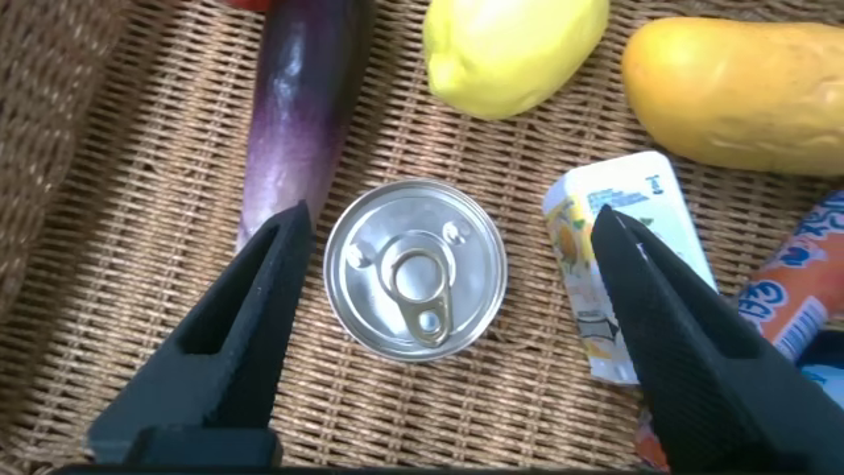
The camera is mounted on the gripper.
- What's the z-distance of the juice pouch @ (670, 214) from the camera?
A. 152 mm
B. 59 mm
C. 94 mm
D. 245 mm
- A
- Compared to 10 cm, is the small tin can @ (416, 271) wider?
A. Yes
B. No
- B
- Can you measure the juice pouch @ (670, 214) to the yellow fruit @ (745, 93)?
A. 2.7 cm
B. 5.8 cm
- B
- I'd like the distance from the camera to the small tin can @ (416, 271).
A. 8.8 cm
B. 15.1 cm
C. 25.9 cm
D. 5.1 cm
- B
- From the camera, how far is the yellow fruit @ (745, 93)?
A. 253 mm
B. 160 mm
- B
